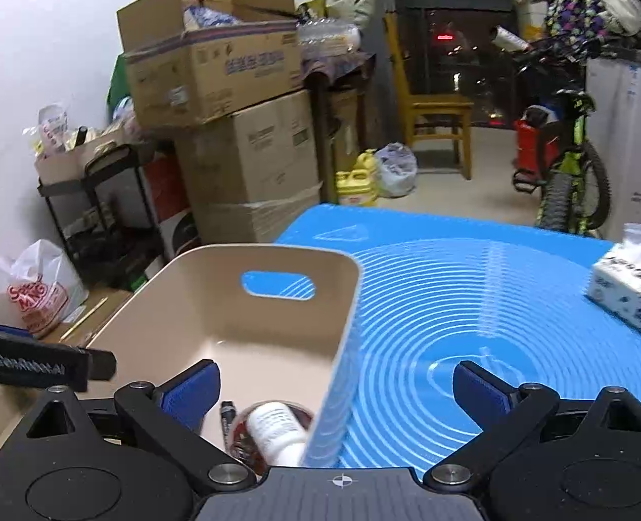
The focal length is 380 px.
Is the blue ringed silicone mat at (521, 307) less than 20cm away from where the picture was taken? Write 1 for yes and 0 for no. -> 0
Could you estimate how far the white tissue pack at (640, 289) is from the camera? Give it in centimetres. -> I'd estimate 32.9cm.
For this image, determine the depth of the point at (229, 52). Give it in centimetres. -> Depth: 83.2cm.
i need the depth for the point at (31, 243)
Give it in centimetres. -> The point at (31, 243) sits about 97.4cm away.
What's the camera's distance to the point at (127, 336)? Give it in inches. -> About 12.3in.
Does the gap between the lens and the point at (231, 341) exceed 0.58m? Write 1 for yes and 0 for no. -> 0
